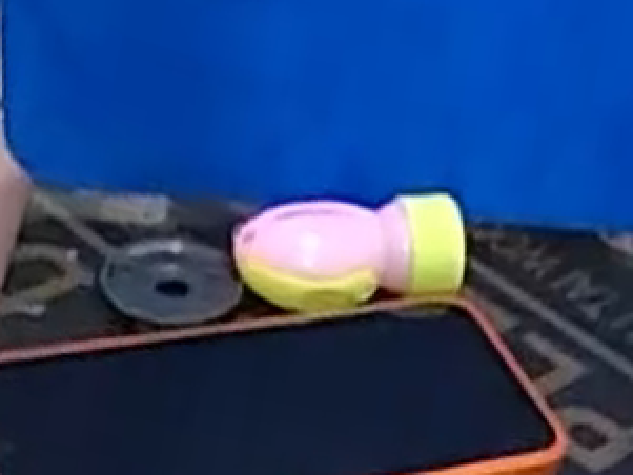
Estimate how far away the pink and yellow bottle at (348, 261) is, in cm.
50.9
